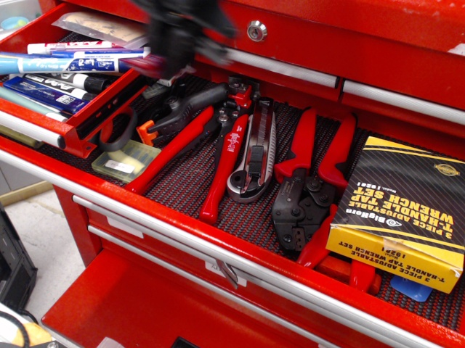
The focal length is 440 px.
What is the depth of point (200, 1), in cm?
30.9
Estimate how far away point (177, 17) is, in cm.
32.5
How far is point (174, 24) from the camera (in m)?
0.32
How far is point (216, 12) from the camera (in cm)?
30.9
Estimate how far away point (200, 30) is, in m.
0.32
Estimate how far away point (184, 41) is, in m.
0.31
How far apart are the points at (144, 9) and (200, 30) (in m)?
0.04
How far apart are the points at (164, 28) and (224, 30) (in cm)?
6.1
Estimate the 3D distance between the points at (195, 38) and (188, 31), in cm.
0.9
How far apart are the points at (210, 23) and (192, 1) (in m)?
0.02
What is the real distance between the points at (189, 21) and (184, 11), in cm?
1.1
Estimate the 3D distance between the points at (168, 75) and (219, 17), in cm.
6.6
